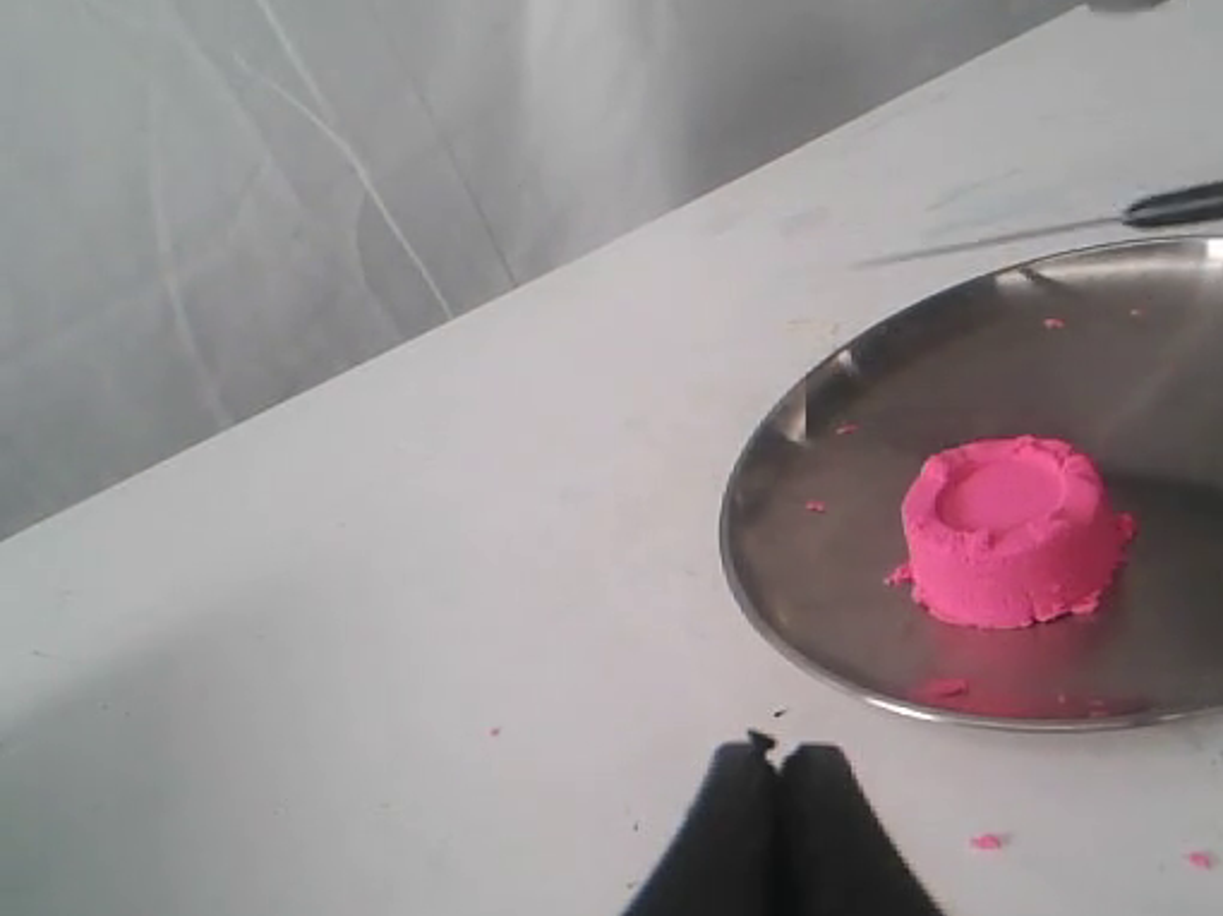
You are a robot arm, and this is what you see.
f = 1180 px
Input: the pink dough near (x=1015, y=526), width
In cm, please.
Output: approximately 6.8cm
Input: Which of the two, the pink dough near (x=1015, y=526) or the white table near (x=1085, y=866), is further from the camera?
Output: the pink dough
